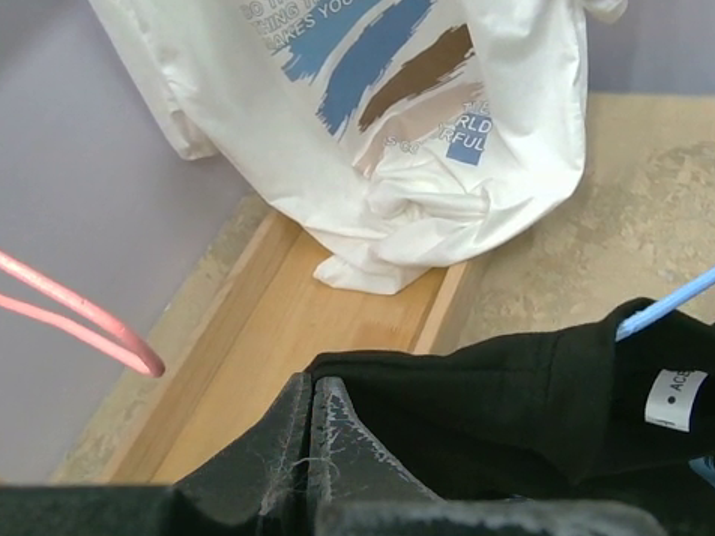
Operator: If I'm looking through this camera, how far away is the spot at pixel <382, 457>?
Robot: 89 millimeters.
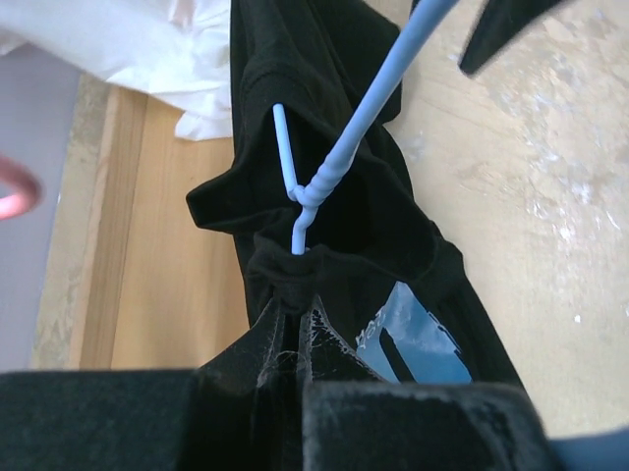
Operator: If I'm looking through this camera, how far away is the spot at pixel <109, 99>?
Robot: 442 millimeters.
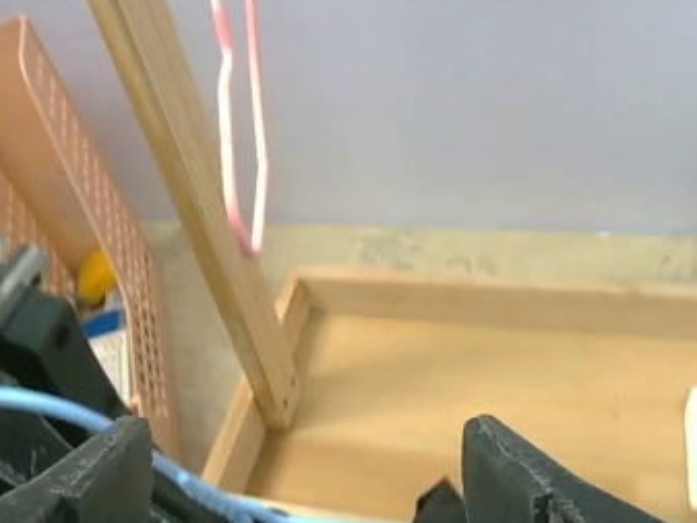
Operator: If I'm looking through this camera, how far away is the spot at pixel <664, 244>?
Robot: 710 millimeters.
